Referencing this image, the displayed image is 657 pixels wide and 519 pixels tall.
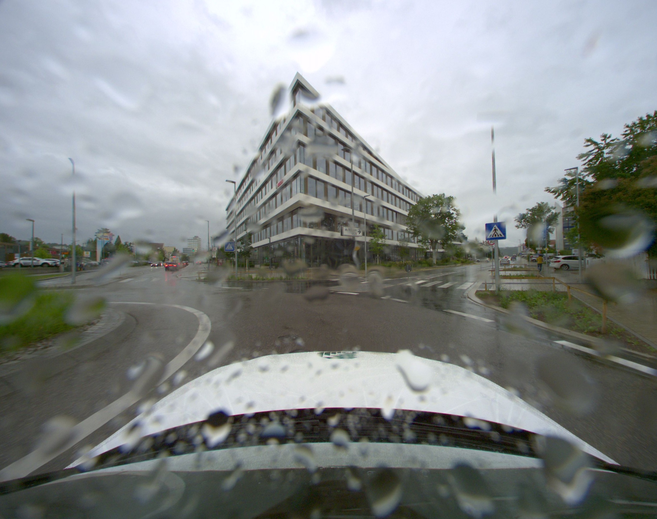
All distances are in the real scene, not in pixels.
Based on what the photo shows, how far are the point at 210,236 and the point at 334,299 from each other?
14.4 m

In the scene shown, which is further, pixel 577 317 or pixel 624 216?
pixel 624 216

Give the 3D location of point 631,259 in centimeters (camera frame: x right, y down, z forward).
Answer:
(1392, 5, 1145)

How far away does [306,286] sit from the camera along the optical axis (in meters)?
20.3

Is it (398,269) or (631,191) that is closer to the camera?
(631,191)

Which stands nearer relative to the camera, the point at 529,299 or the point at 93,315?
the point at 93,315

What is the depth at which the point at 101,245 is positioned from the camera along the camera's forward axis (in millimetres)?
59875

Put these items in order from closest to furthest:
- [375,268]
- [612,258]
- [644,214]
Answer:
[644,214], [612,258], [375,268]

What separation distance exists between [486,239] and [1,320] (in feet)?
44.8

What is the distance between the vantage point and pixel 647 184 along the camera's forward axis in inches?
381

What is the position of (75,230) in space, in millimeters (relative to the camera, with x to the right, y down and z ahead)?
(-17334, -1820, 16517)

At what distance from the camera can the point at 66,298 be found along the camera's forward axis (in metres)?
4.81

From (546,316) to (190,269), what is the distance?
20.9 meters

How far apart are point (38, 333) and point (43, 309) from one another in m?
0.85

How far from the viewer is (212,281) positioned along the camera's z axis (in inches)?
774

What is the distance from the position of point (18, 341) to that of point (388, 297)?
943cm

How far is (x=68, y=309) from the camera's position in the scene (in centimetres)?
477

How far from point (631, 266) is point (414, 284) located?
9823 millimetres

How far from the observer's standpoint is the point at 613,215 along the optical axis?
413 inches

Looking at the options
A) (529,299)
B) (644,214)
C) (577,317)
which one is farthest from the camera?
(644,214)

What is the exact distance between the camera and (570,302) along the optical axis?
7.92 metres

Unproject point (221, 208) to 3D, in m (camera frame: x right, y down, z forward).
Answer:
(-8.98, -3.93, 19.81)

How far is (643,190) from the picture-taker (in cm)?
961
